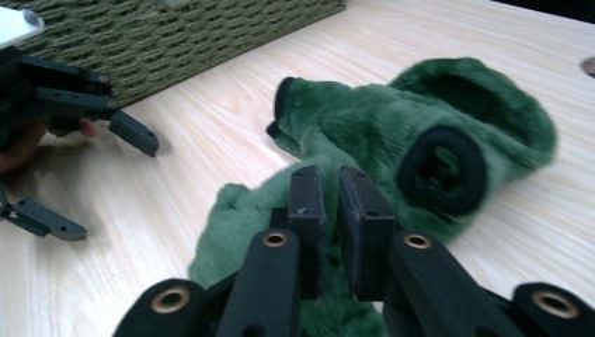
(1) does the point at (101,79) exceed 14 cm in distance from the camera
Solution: Yes
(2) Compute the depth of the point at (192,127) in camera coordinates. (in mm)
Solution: 279 mm
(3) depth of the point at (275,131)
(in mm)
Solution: 242 mm
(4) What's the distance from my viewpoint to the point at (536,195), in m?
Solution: 0.198 m
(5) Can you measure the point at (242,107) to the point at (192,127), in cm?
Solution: 4.9 cm
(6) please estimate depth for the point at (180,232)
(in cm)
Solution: 20.6 cm
